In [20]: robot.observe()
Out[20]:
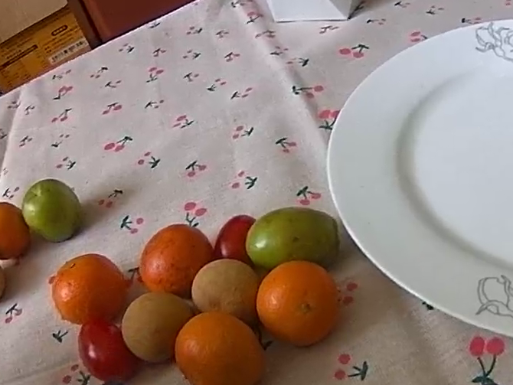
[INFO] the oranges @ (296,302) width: 1.2in.
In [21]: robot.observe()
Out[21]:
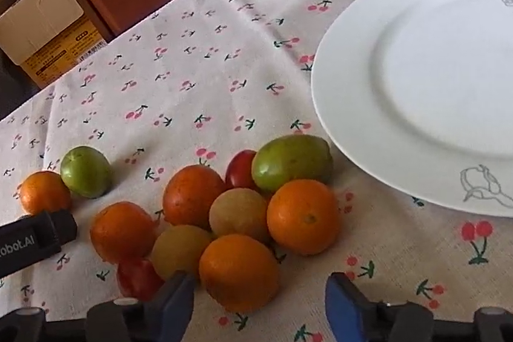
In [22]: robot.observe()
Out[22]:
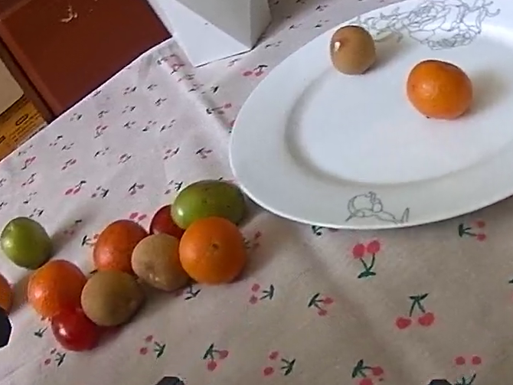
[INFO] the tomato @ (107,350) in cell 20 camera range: 8.2in.
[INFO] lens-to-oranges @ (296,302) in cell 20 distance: 7.6in.
